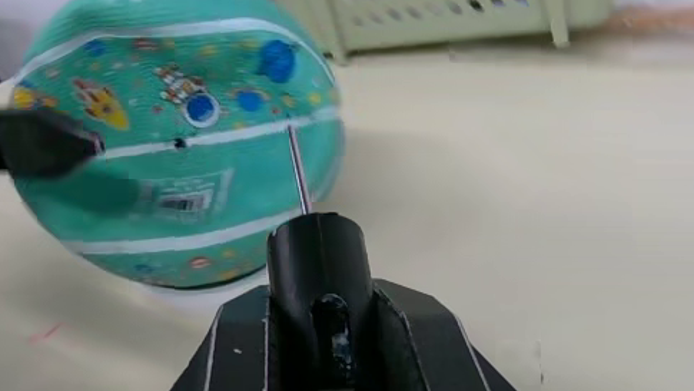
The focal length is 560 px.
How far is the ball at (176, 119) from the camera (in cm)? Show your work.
Real size ≈ 15.2 cm
Endpoints: (66, 245), (276, 7)
Apparent size = √((276 - 66)² + (245 - 7)²) = 317 px
Distance from the camera = focal length × real size / apparent size = 560 × 15.2 / 317 = 26.9 cm
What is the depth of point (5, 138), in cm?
22.4
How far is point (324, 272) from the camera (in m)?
0.088
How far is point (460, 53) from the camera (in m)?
0.504
